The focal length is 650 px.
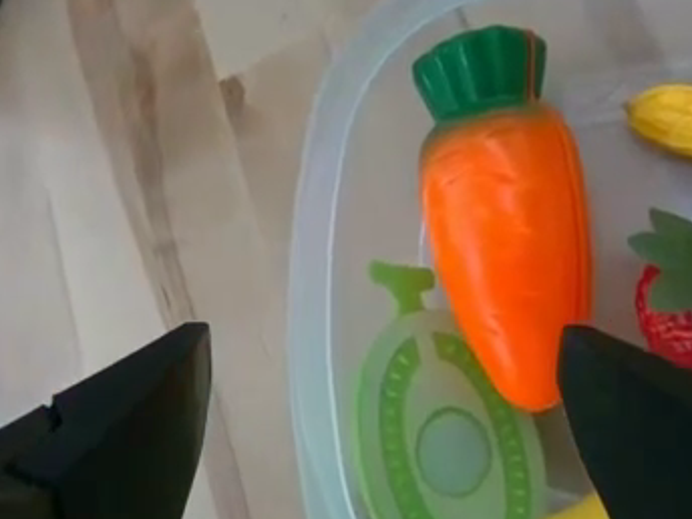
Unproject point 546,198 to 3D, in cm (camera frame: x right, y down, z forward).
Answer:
(4.9, -1.5, 16.0)

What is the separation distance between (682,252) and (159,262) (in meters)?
0.192

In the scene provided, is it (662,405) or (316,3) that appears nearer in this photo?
(662,405)

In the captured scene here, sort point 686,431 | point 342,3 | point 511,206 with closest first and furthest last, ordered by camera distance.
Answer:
point 686,431
point 511,206
point 342,3

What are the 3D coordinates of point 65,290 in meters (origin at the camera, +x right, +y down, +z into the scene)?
(-0.126, 0.014, 0.289)

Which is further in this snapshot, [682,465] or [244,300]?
[244,300]

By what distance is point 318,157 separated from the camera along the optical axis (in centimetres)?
18.4

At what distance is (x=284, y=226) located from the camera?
0.813ft

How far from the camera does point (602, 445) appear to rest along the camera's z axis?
3.69 inches

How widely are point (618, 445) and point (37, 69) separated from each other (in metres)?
0.307

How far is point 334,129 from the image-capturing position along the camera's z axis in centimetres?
18.1

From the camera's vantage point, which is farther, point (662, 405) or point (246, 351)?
point (246, 351)

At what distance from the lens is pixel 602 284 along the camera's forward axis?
7.24 inches

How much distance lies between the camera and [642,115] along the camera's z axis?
0.174m

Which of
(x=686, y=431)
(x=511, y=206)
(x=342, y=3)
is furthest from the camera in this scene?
(x=342, y=3)

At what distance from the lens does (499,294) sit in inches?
6.38

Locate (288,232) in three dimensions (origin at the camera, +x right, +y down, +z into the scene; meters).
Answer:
(-0.022, -0.010, 0.247)

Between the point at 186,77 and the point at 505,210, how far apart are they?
6.62 inches

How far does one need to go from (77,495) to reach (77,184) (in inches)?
10.04

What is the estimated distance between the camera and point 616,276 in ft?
0.602

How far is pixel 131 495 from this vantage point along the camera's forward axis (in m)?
0.074

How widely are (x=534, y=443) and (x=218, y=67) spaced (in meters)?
0.187

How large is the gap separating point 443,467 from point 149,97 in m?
0.196
